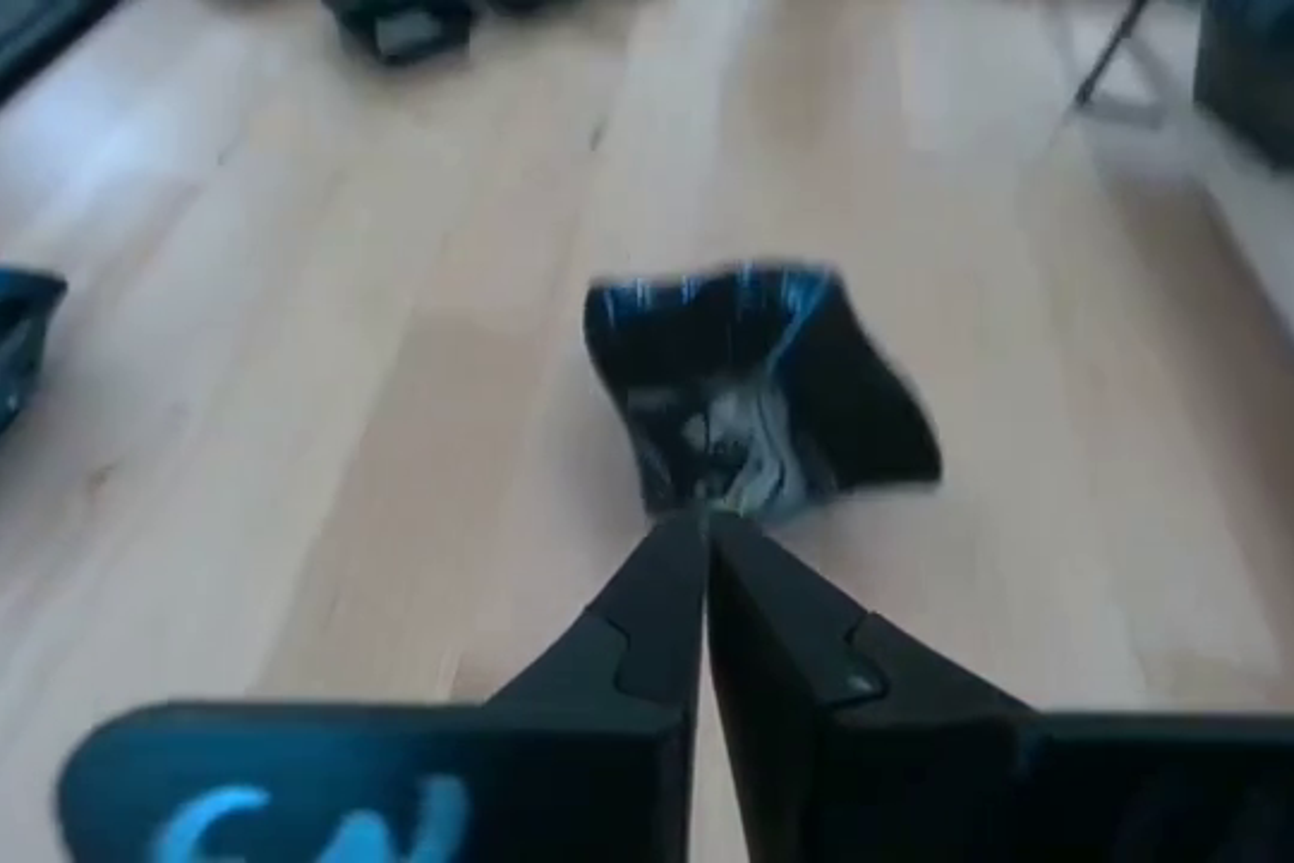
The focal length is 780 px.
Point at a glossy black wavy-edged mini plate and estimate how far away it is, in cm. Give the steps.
Position in the image: (768, 408)
Edge pixels: (621, 415), (877, 354)
Size in pixels = sqrt((877 - 621)**2 + (415 - 354)**2) = 263 px
Real size ~ 8.0 cm
Distance = focal length * real size / size in pixels = 780 * 8.0 / 263 = 23.7 cm
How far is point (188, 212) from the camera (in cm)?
28.6
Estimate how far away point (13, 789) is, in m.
0.177
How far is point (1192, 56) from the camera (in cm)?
34.5
